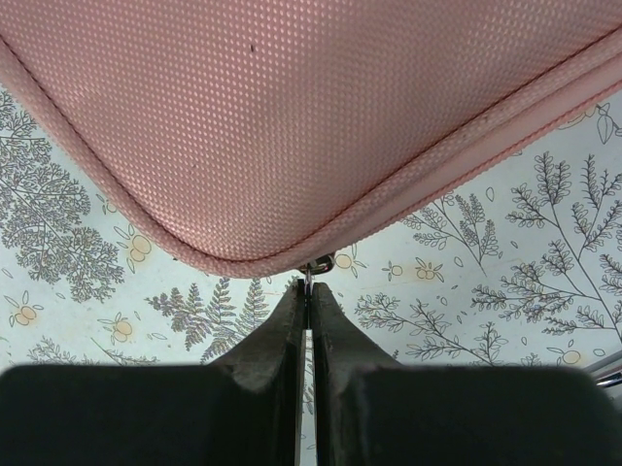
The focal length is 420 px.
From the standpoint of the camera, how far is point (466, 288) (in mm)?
215

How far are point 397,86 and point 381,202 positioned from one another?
0.029m

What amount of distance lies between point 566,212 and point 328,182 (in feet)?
0.470

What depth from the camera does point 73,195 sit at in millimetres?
218

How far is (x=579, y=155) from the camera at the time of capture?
0.183 meters

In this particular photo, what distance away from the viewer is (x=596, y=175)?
18.6 cm

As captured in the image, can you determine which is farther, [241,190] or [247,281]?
[247,281]

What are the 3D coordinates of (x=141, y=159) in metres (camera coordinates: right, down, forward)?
(-0.045, -0.019, 0.110)

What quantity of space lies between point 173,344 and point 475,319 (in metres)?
0.173

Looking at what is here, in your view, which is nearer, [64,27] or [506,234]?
[64,27]

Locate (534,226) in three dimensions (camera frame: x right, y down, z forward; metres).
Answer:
(0.106, -0.003, 0.198)

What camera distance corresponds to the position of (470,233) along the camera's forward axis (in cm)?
20.3

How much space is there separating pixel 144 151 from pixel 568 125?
0.559 ft

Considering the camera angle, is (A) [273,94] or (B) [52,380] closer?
(B) [52,380]

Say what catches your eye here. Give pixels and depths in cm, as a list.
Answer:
- flowered table [527,243]: 20.2 cm
- kit [303,116]: 9.9 cm

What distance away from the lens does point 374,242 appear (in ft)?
0.689

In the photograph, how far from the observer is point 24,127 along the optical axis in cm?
20.6

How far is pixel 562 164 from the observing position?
0.609 feet
